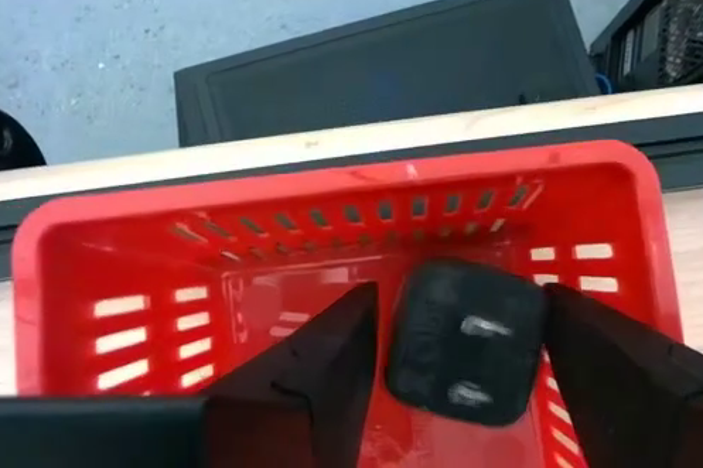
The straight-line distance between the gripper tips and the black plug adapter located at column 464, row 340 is 0.020 m.
